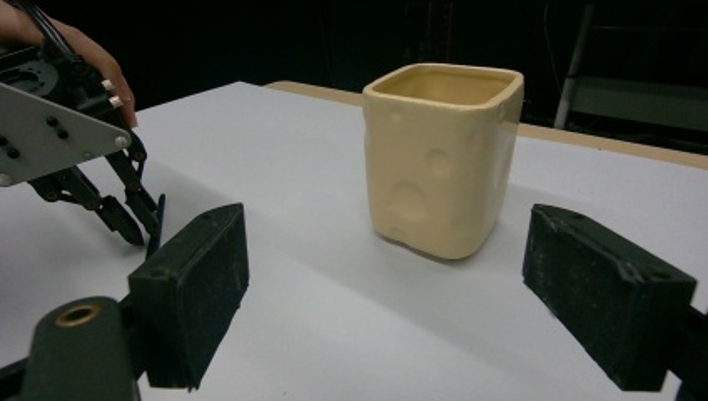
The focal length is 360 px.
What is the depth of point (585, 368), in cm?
18.1
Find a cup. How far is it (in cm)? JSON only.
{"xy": [443, 157], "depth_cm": 20.1}
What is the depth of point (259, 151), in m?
0.420
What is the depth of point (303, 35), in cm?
149.6
